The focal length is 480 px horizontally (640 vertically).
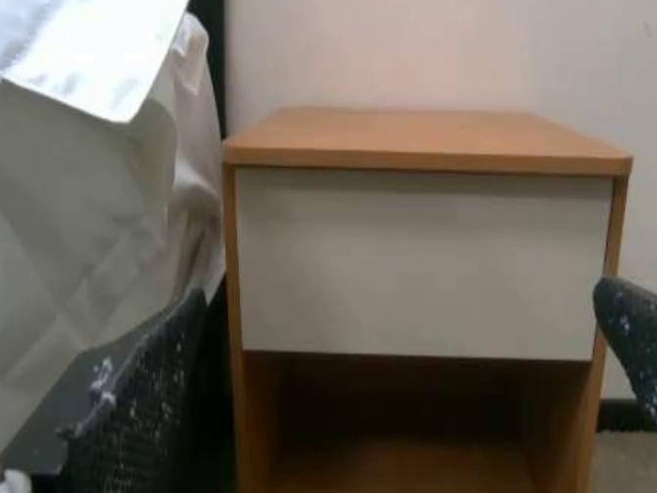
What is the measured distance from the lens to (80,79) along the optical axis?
158 millimetres

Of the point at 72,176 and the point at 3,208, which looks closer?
the point at 3,208

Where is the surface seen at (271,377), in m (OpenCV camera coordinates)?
(-0.077, 0.135, 0.666)

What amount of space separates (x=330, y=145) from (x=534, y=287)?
9.16 inches

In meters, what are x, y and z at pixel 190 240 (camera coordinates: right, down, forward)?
(-0.154, -0.005, 0.553)

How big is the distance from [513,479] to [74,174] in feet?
2.139

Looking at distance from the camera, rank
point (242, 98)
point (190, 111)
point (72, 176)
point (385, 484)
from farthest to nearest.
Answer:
point (242, 98) → point (385, 484) → point (190, 111) → point (72, 176)

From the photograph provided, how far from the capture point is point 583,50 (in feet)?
2.369

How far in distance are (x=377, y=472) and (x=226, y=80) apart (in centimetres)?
51.1

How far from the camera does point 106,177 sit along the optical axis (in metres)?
0.268

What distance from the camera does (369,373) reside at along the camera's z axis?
33.06 inches

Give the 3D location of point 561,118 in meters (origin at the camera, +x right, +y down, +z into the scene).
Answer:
(0.375, -0.155, 0.750)

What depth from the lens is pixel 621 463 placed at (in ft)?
2.534

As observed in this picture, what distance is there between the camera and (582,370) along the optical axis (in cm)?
51.1

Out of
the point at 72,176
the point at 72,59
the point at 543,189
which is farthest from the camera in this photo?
the point at 543,189

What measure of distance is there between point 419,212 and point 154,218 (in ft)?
0.813

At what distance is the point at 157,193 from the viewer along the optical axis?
323 mm

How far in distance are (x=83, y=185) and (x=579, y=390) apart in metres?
0.507

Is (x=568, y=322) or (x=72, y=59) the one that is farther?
(x=568, y=322)

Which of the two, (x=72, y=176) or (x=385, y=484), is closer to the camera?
(x=72, y=176)

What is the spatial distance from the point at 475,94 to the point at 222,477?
1.977 ft

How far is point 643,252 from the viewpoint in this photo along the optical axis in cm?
79.6

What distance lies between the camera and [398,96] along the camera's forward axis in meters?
0.761
